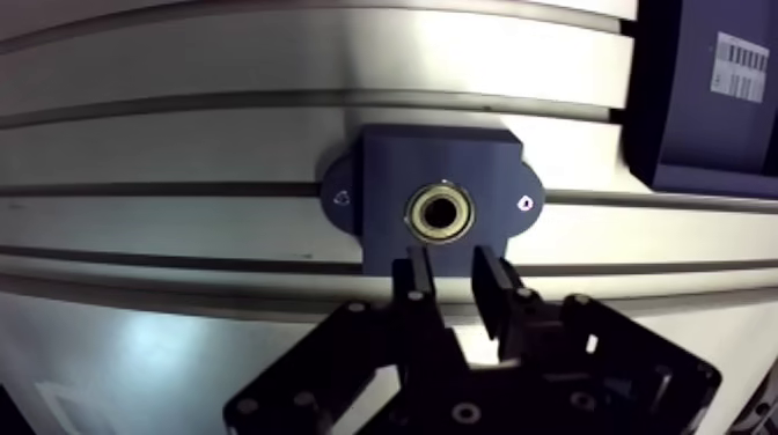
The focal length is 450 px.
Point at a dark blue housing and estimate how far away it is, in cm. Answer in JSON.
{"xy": [382, 174], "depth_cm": 20.4}
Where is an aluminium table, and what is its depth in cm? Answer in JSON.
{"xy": [174, 69], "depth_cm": 20.4}
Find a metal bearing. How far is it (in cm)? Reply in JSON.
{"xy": [440, 211], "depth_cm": 21.4}
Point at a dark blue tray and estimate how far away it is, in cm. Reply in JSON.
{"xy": [705, 93], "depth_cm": 19.5}
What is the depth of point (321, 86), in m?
0.209
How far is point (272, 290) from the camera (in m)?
0.268
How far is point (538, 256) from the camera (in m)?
0.253
